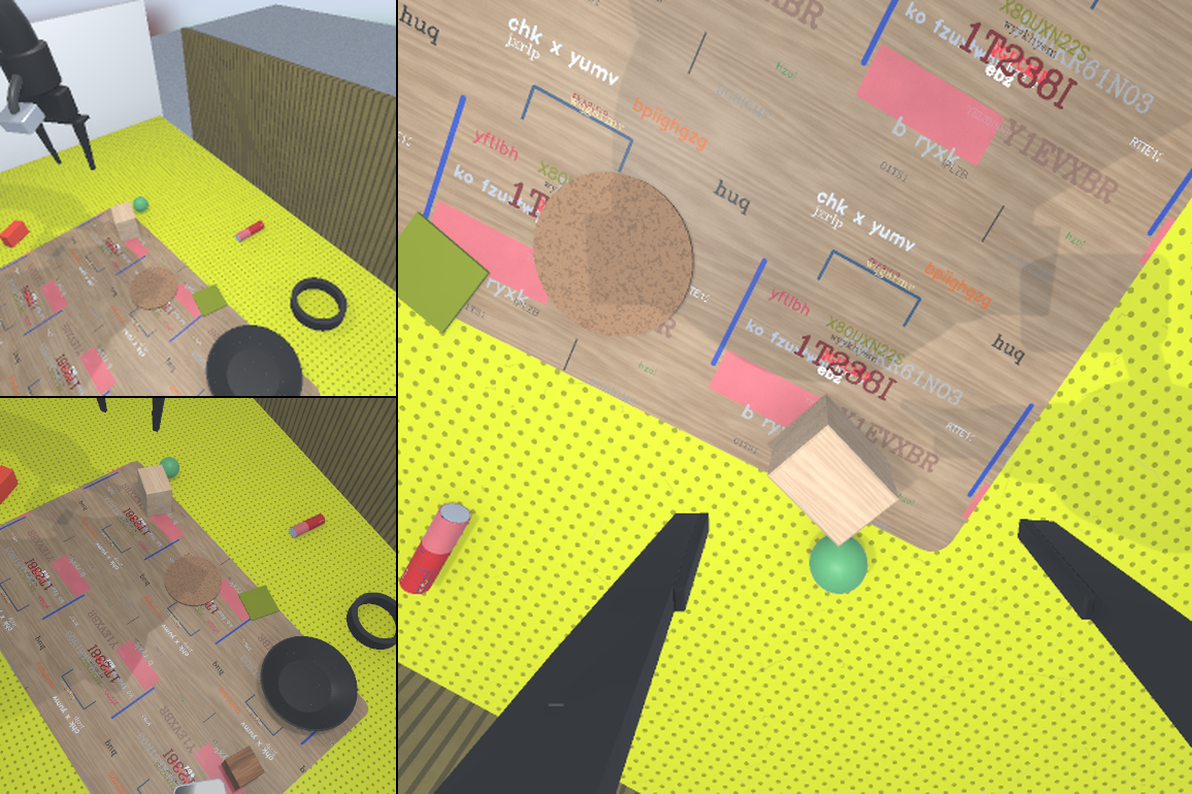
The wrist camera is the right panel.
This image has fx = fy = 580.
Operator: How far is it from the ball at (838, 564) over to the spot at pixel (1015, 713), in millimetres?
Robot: 214
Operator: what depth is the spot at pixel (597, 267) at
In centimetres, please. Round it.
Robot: 36
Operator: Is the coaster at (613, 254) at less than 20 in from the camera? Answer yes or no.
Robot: Yes
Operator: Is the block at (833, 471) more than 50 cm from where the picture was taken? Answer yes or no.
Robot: No
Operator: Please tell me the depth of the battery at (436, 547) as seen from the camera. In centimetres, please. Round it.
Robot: 40
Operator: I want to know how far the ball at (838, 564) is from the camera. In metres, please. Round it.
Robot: 0.37
